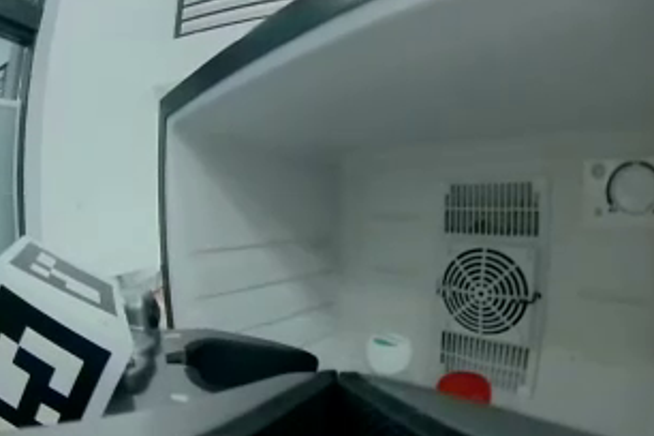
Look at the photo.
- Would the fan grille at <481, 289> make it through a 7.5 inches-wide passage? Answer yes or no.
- yes
